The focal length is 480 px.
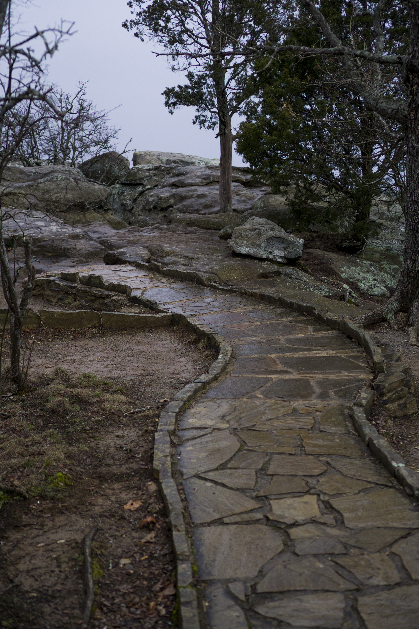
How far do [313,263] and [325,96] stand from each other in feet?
14.4

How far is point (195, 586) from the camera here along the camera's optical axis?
2396 mm

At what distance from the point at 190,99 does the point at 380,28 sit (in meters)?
6.51

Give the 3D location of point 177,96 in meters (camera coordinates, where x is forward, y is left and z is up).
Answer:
(13.98, 0.91, 6.32)

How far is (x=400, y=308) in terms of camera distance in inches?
301

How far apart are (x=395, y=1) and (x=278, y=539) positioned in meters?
13.6

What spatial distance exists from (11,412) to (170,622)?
2743mm

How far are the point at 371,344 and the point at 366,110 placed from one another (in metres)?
7.18

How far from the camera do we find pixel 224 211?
16266 millimetres

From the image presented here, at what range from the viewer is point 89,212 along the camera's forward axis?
17172 millimetres

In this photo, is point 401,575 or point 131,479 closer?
point 401,575

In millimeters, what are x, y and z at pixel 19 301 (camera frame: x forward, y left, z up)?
(9539, 3761, 262)

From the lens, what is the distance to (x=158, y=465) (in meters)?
3.47

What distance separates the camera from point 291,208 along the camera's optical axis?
1367 cm

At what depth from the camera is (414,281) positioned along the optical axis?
749 cm

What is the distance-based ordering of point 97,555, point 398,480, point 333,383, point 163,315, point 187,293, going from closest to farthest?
1. point 97,555
2. point 398,480
3. point 333,383
4. point 163,315
5. point 187,293

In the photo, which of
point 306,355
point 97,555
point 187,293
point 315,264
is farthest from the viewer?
point 315,264

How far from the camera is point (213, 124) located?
47.9ft

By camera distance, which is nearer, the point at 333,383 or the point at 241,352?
the point at 333,383

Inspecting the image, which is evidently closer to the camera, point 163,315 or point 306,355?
point 306,355

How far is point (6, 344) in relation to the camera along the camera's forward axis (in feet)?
22.9

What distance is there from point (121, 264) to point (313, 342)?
23.8 feet

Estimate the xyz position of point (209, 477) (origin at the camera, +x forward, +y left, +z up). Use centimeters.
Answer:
(337, 0, -114)
